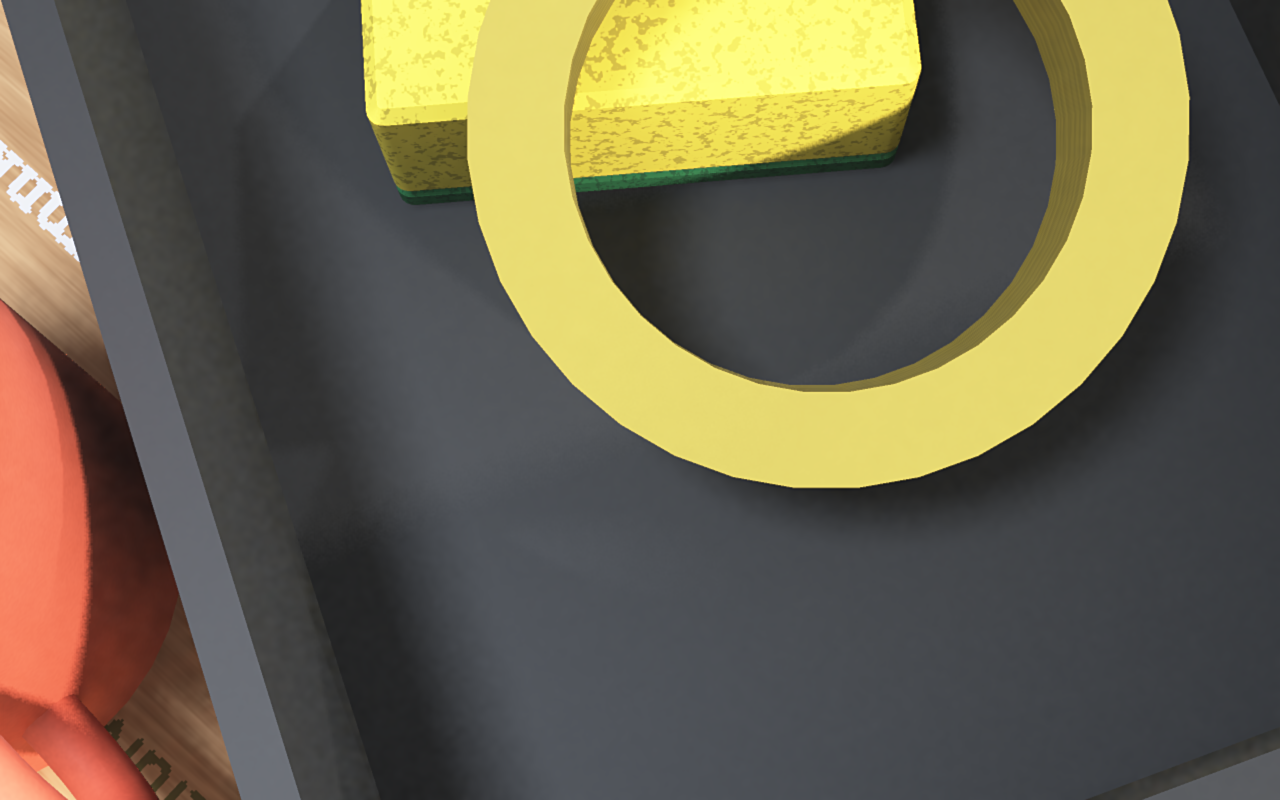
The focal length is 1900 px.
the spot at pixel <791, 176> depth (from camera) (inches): 13.1
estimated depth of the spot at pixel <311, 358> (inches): 12.9
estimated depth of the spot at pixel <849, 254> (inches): 13.0
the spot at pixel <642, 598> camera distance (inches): 12.4
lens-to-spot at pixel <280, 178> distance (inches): 13.2
